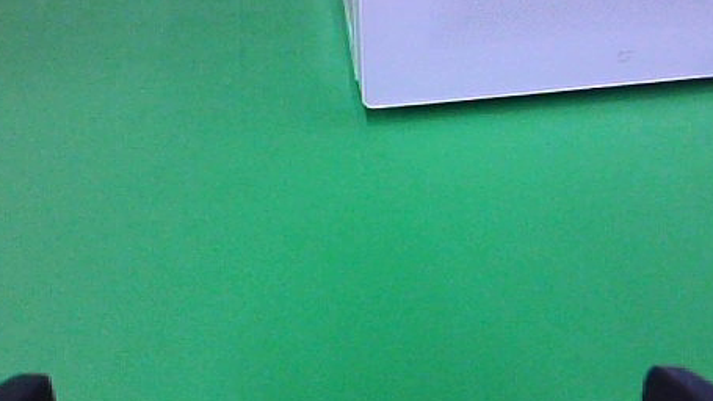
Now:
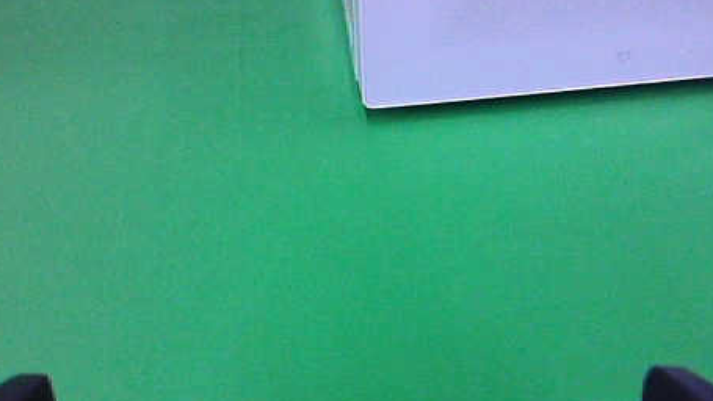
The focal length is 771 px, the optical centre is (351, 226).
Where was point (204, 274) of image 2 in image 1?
[204, 275]
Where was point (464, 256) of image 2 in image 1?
[465, 256]
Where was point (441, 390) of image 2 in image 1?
[441, 391]
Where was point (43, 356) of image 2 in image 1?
[42, 357]
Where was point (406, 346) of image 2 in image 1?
[406, 347]
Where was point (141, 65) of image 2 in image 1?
[141, 64]
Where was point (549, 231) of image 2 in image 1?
[549, 231]
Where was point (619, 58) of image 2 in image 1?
[620, 58]
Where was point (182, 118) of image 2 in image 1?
[182, 117]
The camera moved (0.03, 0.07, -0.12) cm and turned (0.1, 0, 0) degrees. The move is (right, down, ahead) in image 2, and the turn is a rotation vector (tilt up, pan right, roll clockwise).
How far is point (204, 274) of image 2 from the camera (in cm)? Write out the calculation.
In image 1: (204, 275)
Lens distortion: small
Corrected for the turn = (204, 275) rotated by (-0.1, 0, 0) degrees = (204, 276)
Shift in y = 276 - 274 = 2 px, too small to triangulate
Depth ~ 45.9 cm
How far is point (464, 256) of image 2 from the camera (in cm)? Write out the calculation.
In image 1: (465, 256)
Lens distortion: small
Corrected for the turn = (465, 256) rotated by (-0.1, 0, 0) degrees = (465, 257)
Shift in x = 465 - 464 = 1 px, too small to triangulate
Depth ~ 45.8 cm
